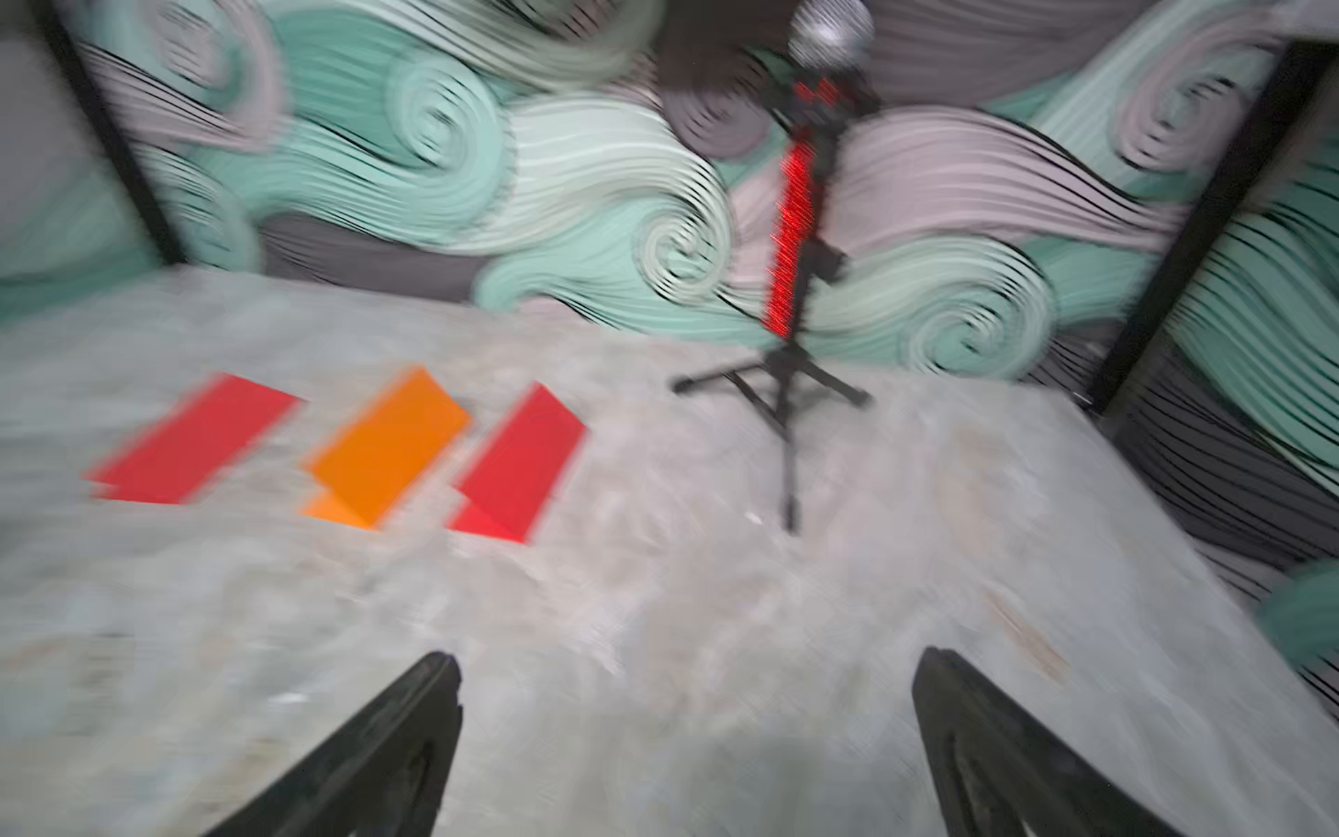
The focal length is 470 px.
Measured across, the red paper at x=509, y=480 comes to 2 inches.
The picture puts the red paper at x=509, y=480 at a depth of 14 inches.
Going straight from the orange paper at x=383, y=451 to the red paper at x=509, y=480 covers 4 inches.
